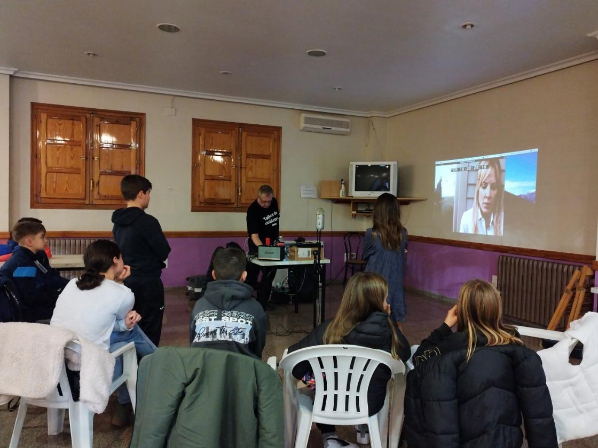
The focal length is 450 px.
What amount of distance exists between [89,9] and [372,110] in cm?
442

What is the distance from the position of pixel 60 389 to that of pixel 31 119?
15.5ft

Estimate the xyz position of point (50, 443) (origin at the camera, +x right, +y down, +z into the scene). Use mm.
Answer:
(-1280, 1132, 2328)

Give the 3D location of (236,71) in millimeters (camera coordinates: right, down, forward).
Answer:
(-720, -1752, 5152)

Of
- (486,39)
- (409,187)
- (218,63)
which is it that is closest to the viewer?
(486,39)

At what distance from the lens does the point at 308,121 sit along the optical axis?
22.2ft

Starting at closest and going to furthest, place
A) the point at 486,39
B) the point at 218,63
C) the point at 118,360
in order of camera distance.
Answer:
the point at 118,360
the point at 486,39
the point at 218,63

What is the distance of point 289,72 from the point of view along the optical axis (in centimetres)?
511

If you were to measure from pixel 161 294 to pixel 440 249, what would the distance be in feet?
14.1

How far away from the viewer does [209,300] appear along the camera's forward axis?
193 centimetres

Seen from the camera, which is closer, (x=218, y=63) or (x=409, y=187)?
(x=218, y=63)

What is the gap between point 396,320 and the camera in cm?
327

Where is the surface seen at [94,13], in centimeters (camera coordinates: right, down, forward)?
(-167, -173, 369)

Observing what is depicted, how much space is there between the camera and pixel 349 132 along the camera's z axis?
7.12m

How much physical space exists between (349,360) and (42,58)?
4.85 metres

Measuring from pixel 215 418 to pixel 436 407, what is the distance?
76 centimetres

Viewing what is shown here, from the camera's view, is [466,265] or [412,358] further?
[466,265]

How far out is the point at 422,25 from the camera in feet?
12.2

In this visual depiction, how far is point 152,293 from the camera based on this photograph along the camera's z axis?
113 inches

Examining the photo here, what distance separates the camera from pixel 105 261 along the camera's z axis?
7.34 feet

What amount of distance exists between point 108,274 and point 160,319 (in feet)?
2.82

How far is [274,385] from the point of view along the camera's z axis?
1.54 metres

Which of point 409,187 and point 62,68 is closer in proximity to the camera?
point 62,68
